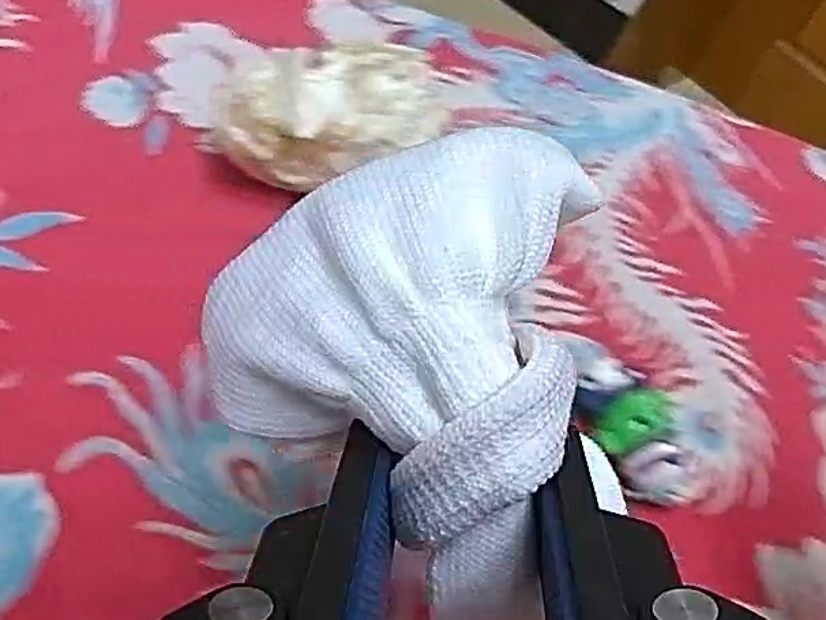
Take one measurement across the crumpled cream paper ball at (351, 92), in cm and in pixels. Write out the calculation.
Actual span ~ 7.1 cm
Opposite edges: (213, 151), (428, 61)
Span in the image = sqrt((428 - 213)**2 + (151 - 61)**2) = 233 px
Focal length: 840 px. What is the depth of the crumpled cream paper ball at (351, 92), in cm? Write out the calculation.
Depth = focal length * actual span / span in the image = 840 * 7.1 / 233 = 25.6 cm
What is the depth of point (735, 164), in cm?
40.0
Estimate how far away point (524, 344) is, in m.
0.11
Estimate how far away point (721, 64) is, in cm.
165.9
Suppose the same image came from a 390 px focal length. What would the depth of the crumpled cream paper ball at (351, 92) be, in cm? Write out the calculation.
Depth = focal length * actual span / span in the image = 390 * 7.1 / 233 = 11.9 cm
